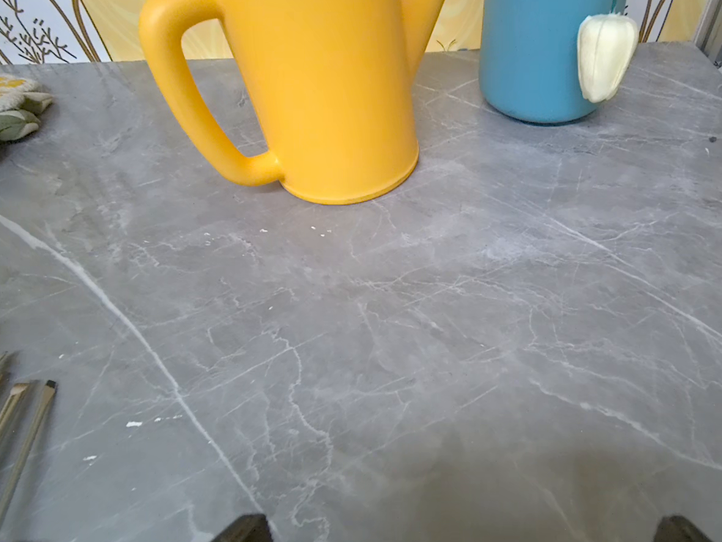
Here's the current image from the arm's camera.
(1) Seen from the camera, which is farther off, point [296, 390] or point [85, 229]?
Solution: Point [85, 229]
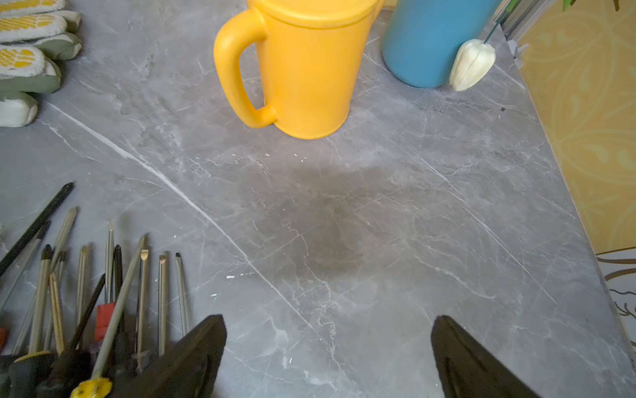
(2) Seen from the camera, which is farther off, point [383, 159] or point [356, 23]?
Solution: Point [383, 159]
